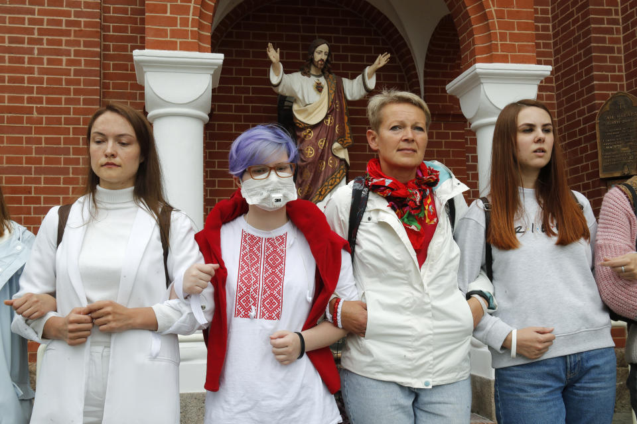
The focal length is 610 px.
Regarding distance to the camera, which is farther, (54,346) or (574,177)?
(574,177)

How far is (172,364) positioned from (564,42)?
5.93 m

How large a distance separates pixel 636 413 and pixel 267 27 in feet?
18.4

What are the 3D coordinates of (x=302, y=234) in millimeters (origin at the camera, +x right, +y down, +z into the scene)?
(-61, 86, 2297)

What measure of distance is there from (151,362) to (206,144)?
15.6 ft

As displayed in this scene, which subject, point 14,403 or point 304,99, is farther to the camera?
point 304,99

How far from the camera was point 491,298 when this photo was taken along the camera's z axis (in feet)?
7.97

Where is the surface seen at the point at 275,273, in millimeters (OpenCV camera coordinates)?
(-152, 220, 2176)

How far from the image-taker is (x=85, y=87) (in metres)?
5.37

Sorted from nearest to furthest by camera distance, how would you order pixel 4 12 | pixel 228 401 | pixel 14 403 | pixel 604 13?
pixel 228 401 < pixel 14 403 < pixel 4 12 < pixel 604 13

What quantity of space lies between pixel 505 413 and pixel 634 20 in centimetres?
525

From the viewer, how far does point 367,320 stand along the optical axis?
221 cm

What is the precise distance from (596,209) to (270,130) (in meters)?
5.05

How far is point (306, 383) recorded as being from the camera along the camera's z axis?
212 cm

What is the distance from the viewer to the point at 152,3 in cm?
438

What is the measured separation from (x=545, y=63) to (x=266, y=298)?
557 cm

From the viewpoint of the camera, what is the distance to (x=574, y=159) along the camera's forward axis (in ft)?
21.5

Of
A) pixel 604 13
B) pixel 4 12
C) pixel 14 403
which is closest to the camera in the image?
pixel 14 403

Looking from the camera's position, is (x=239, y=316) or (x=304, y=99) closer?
(x=239, y=316)

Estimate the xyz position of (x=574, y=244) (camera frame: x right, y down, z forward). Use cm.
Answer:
(102, 13, 245)

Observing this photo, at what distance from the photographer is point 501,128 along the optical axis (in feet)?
8.54

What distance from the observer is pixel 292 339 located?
2072 millimetres

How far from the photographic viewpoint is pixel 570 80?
6562 millimetres
